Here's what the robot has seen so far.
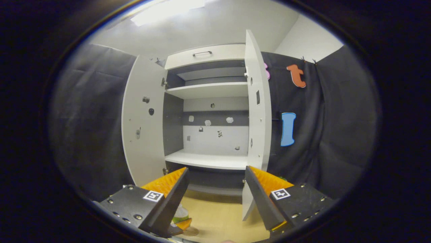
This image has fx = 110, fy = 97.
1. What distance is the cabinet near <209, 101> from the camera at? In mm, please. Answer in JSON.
{"result_mm": 769}
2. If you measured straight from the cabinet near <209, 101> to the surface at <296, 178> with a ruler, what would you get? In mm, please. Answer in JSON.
{"result_mm": 1215}
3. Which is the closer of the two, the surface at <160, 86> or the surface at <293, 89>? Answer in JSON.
{"result": "surface at <160, 86>"}
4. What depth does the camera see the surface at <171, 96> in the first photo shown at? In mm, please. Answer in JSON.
{"result_mm": 637}
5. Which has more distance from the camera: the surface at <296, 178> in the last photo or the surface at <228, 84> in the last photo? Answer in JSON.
{"result": "surface at <296, 178> in the last photo"}
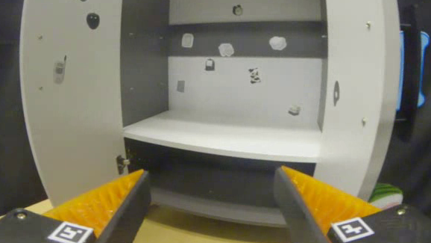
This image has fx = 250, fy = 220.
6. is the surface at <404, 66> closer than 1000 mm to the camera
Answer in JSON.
{"result": true}
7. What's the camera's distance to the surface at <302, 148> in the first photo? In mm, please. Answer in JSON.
{"result_mm": 728}
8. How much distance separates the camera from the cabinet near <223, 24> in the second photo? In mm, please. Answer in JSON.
{"result_mm": 673}
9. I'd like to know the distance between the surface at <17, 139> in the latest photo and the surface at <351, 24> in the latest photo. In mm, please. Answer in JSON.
{"result_mm": 1240}
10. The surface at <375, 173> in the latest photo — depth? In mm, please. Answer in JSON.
{"result_mm": 179}
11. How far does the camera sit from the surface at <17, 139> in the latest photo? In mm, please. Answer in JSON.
{"result_mm": 819}
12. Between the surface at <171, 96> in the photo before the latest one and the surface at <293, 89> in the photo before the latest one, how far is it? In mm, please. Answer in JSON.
{"result_mm": 966}
